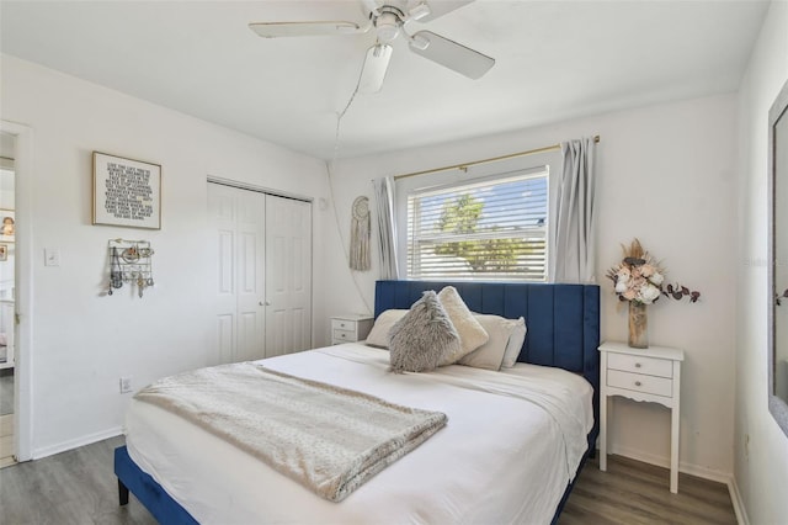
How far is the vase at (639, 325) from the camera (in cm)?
257.4
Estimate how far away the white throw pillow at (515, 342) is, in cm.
269.3
